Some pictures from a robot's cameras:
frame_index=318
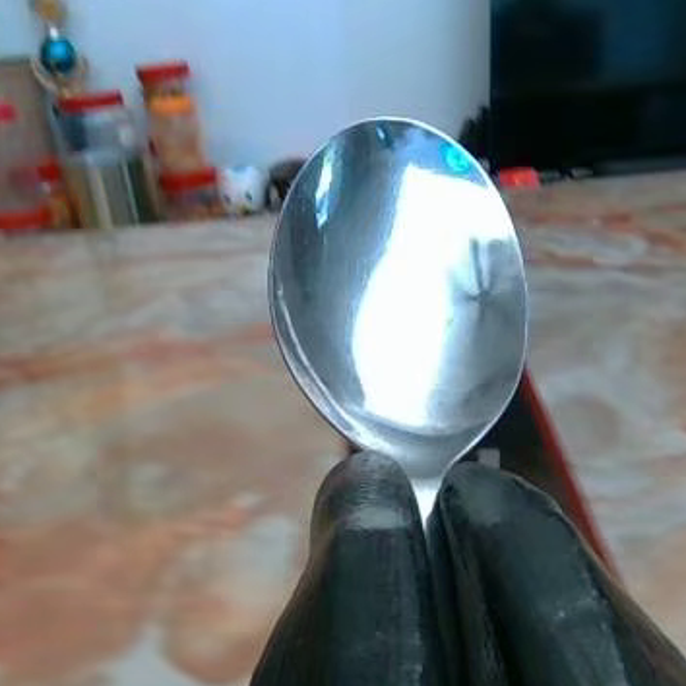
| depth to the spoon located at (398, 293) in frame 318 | 12 cm |
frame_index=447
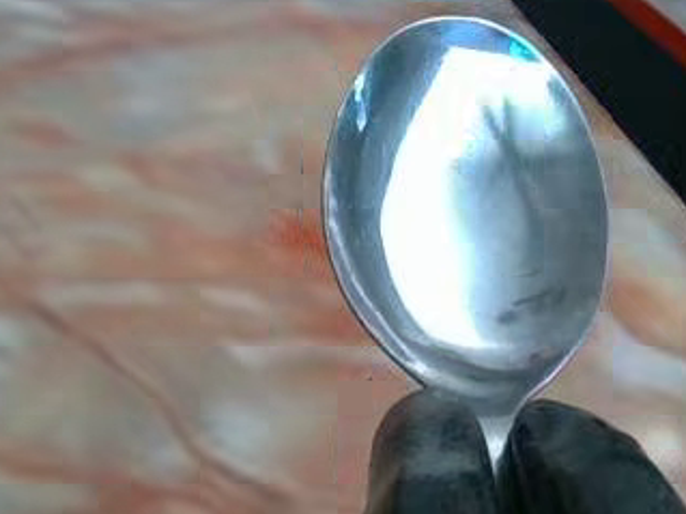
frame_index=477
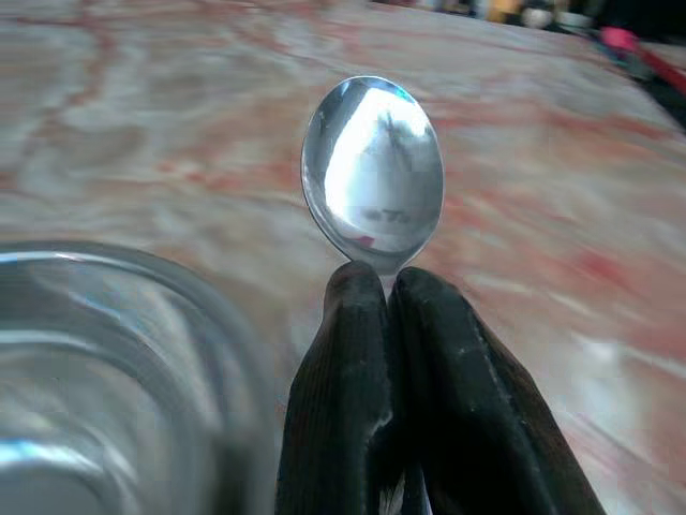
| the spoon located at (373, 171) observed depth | 12 cm |
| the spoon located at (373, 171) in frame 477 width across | 5 cm |
